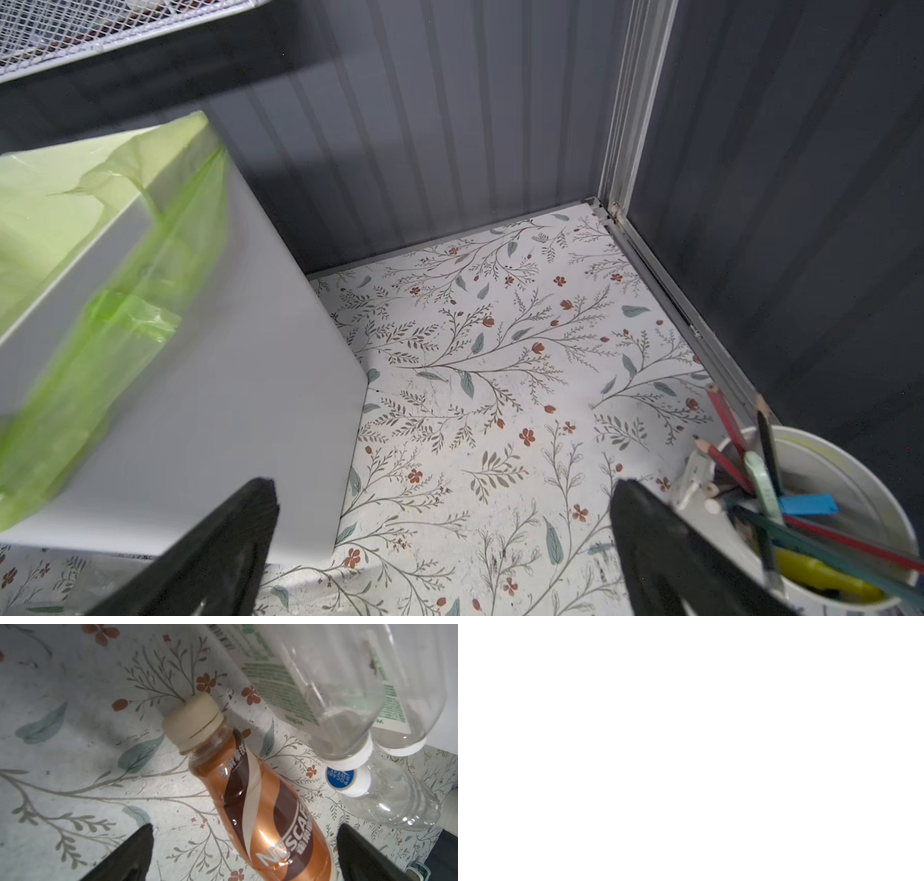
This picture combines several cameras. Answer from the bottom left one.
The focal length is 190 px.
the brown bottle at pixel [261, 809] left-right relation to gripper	Right.
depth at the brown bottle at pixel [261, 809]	11 cm.
